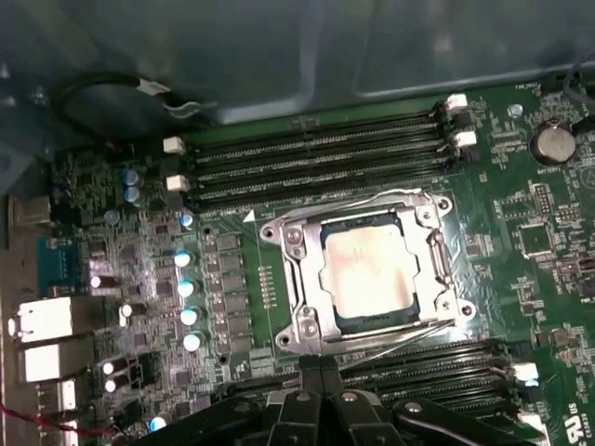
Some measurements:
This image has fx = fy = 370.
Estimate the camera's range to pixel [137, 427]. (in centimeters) 17.9 centimeters
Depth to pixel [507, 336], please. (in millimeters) 186 millimeters
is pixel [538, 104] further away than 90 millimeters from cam Yes
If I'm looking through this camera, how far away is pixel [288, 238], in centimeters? 18.8 centimeters
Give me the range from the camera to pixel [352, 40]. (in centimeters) 15.3 centimeters
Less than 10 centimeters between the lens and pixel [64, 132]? No
